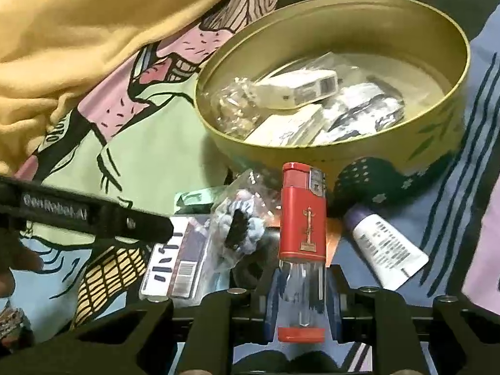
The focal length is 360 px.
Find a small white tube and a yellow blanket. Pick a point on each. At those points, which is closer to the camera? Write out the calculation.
Small white tube: at (386, 246), depth ≈ 25.5 cm
Yellow blanket: at (88, 4), depth ≈ 45.0 cm
Comparison: 25.5 < 45.0
Closer to the camera: small white tube
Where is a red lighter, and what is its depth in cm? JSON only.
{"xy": [303, 222], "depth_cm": 14.0}
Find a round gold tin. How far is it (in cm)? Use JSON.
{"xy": [403, 139], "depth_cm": 24.9}
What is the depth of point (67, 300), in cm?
29.3
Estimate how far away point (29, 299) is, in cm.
29.8
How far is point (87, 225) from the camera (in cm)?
15.5
